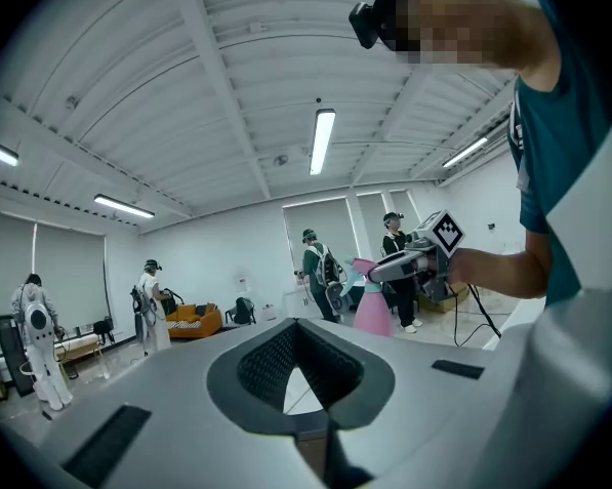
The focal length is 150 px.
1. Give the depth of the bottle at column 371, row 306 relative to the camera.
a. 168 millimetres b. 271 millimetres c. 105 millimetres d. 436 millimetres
b.
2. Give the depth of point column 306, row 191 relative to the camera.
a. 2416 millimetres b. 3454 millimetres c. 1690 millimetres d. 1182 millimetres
b.
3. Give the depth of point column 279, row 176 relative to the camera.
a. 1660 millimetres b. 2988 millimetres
b.
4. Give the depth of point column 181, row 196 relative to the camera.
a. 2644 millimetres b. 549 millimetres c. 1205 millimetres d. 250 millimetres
a.
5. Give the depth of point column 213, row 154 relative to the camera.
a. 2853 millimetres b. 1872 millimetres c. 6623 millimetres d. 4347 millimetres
b.
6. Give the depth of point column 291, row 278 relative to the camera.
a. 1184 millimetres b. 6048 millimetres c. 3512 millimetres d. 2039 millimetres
c.
